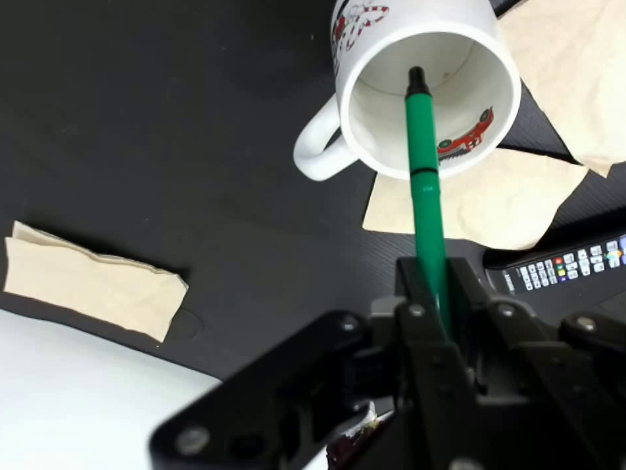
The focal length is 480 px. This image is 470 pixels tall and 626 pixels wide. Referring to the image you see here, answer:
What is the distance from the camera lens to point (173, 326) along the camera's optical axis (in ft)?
1.853

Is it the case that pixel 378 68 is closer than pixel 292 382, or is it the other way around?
pixel 292 382

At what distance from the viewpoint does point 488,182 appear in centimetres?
39.1

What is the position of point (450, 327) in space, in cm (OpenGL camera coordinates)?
(4.4, -2.9, -15.1)

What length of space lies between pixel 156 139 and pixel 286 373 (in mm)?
318

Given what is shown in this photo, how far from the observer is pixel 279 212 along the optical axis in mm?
431

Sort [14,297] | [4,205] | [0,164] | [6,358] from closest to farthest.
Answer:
[0,164] → [4,205] → [14,297] → [6,358]

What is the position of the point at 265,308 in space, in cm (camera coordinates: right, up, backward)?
(-5.1, -8.1, -53.6)

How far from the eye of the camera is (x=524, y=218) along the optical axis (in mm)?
417

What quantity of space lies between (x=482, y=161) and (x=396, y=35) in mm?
196

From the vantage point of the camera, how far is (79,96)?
357mm

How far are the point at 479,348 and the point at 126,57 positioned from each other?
30.7cm

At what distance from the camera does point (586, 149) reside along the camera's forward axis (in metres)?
0.362

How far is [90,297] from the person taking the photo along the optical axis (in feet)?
1.695

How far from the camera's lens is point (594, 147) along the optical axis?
360 mm

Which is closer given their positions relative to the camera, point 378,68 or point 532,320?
point 532,320

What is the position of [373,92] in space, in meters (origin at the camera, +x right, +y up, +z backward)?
(0.041, 0.097, -0.327)

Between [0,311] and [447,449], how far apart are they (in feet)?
1.983

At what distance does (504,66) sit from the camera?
0.740ft

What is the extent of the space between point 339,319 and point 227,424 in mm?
41

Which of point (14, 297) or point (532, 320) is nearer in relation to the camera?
point (532, 320)

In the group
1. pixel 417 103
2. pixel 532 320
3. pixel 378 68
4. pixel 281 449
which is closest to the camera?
pixel 281 449

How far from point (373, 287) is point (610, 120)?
263 millimetres
